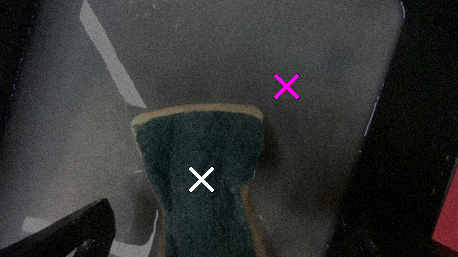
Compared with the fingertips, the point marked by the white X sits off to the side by 1cm left.
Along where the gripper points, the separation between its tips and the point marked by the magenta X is 4cm.
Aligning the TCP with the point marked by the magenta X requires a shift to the right.
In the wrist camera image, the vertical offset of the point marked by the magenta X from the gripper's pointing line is 4cm up.
